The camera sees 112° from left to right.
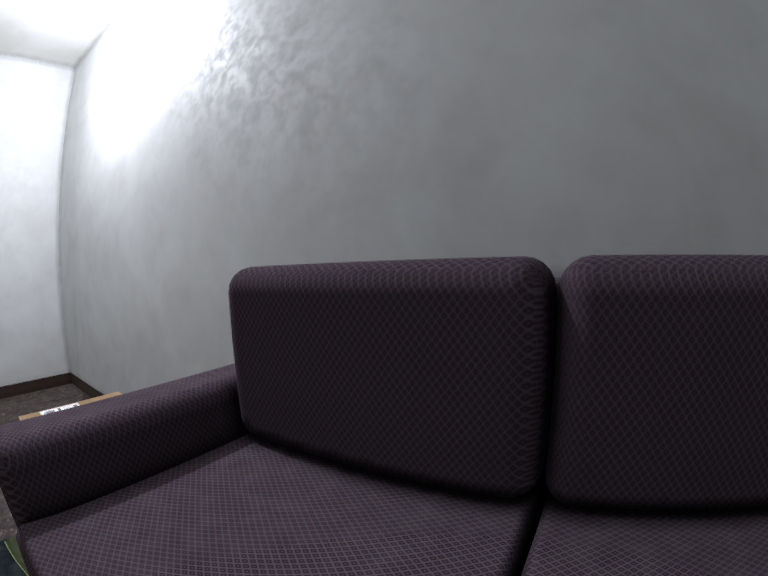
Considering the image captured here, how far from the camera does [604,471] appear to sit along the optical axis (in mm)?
420

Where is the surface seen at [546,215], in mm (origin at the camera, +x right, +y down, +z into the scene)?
(326, -145, 732)

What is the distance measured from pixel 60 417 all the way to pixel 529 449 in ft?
2.524

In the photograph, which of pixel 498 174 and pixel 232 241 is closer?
pixel 498 174

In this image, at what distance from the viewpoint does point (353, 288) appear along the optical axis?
586 mm

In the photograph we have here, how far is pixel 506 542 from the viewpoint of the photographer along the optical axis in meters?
0.412

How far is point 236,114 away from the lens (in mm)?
1142

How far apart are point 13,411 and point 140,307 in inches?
58.21

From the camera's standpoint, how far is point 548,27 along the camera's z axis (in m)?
0.674

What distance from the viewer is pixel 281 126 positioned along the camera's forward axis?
1.048 metres

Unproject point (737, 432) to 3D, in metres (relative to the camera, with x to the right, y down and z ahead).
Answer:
(0.447, 0.183, 0.328)

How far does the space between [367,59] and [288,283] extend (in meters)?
0.643

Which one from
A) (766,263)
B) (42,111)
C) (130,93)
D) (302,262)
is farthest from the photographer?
(42,111)

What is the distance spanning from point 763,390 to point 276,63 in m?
1.364

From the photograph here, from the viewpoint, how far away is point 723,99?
0.513 metres

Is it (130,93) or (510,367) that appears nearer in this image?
(510,367)

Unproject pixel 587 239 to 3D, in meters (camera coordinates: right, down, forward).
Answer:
(0.400, -0.095, 0.696)

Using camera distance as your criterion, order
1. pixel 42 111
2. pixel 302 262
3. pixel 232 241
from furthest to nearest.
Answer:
pixel 42 111 → pixel 232 241 → pixel 302 262

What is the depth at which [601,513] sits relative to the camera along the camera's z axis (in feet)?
1.415

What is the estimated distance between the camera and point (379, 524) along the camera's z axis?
0.476 m

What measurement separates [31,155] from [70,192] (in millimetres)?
574

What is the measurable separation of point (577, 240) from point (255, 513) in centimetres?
74.5

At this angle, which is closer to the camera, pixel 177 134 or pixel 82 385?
pixel 177 134
